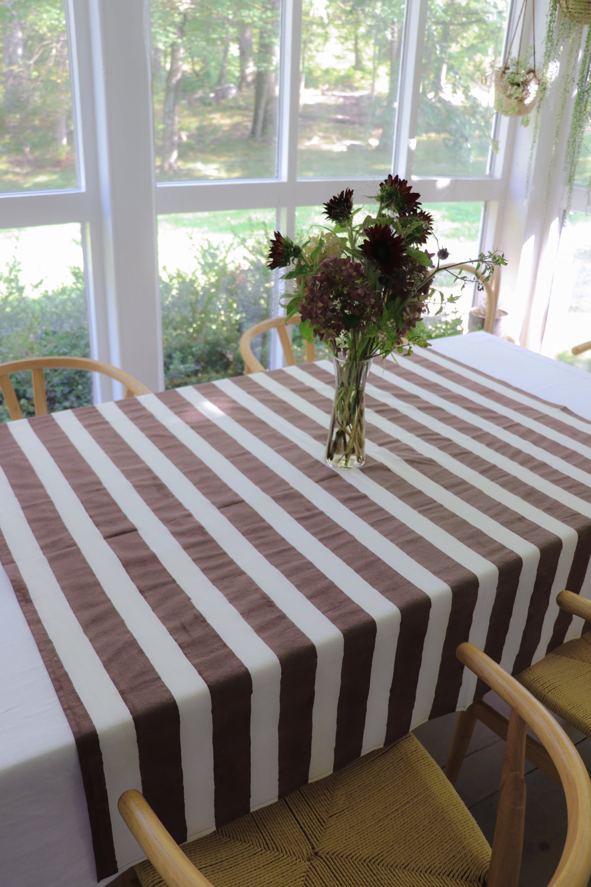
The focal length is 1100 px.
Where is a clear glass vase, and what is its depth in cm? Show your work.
Location: (348, 414)
Edges: (344, 467), (351, 357)
Size in the image = sqrt((351 - 344)**2 + (467 - 357)**2) = 110 px
True size ~ 20.8 cm
Depth = focal length * true size / size in the image = 1100 * 20.8 / 110 = 208.0 cm
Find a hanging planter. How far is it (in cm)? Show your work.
Location: (516, 89)
Edges: (512, 116), (519, 59)
Size in the image = sqrt((519 - 512)**2 + (116 - 59)**2) = 57 px
True size ~ 19.4 cm
Depth = focal length * true size / size in the image = 1100 * 19.4 / 57 = 374.4 cm
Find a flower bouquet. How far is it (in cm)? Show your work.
Location: (367, 296)
Edges: (330, 463), (391, 176)
Size in the image = sqrt((391 - 330)**2 + (463 - 176)**2) = 293 px
True size ~ 50.2 cm
Depth = focal length * true size / size in the image = 1100 * 50.2 / 293 = 188.5 cm
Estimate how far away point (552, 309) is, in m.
4.343
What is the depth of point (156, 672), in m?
1.611
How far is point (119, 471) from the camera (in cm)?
209.3
